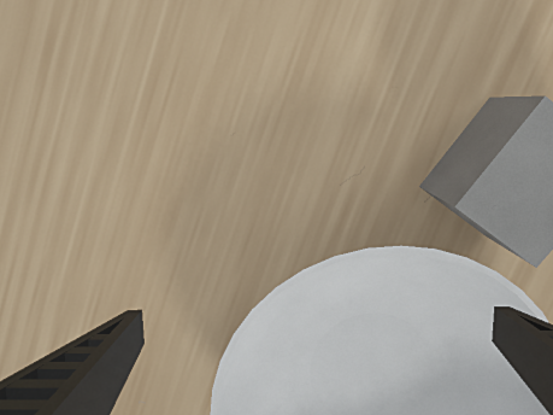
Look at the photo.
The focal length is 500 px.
Estimate the camera's range to the spot at pixel (92, 116). (in centimeters) Reply in plain English.
Close to 25.1 centimetres.
Can you tell me which is farther away, the spot at pixel (365, 62) or the block seen at (523, 174)? Reply in plain English.
Farther: the spot at pixel (365, 62)
What's the z-distance of the bowl seen at (377, 345) from the camera (centimeters)? Reply in plain English.
Around 27.5 centimetres.
camera distance: the spot at pixel (129, 391) less than the spot at pixel (252, 54)?
no
Tell me the distance between the block seen at (523, 174) and the spot at pixel (129, 391). (in centimeters) Reply in plain English.
Around 23.3 centimetres.
What's the as-the-crow-flies distance from the bowl seen at (377, 345) to the spot at pixel (365, 62) (centimeters)? Reply in plain English.
My estimate is 15.0 centimetres.
